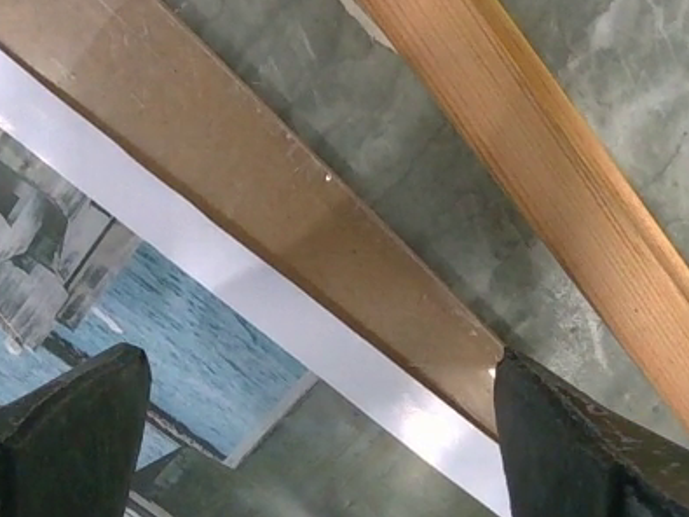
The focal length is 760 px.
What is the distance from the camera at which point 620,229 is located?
6.14 inches

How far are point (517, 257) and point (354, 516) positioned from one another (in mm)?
74

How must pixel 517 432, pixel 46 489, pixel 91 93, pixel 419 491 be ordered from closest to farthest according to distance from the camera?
pixel 46 489 < pixel 517 432 < pixel 91 93 < pixel 419 491

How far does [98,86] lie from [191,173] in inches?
1.00

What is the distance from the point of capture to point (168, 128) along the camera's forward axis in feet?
0.51

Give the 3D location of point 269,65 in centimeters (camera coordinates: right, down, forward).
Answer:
(-1.5, -3.9, 15.3)

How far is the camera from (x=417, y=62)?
15.1 cm

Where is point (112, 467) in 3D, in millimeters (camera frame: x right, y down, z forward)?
(-39, 35, 127)

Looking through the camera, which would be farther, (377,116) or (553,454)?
(377,116)

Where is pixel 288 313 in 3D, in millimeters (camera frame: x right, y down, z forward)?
(-12, 12, 165)

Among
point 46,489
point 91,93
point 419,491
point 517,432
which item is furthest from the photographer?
point 419,491

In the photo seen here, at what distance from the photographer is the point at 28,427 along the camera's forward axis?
98mm

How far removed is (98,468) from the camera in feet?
0.40

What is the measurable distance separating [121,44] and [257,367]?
74 mm

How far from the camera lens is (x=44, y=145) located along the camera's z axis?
0.519ft

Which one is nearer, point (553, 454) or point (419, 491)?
point (553, 454)

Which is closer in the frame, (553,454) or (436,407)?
(553,454)

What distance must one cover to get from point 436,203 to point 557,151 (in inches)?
1.05

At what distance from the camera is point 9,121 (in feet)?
0.52

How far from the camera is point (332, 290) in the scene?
164 millimetres

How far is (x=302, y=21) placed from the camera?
0.15 metres

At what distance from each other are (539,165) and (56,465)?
4.16 inches

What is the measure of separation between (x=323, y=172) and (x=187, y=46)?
3.7 cm
